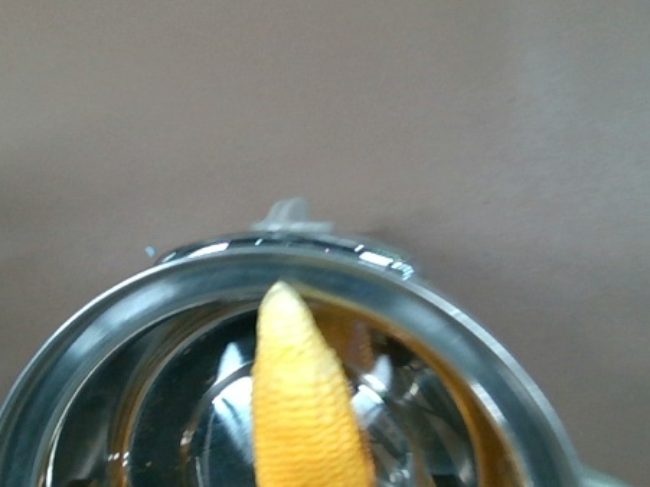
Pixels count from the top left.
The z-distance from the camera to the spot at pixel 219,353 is 260 millimeters.
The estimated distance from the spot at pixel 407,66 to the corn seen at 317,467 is 234 millimeters.
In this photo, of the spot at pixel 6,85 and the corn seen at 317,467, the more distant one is the spot at pixel 6,85.
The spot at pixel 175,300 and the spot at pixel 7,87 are 249 millimeters apart.
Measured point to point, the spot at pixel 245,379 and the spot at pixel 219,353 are 18 millimeters apart.
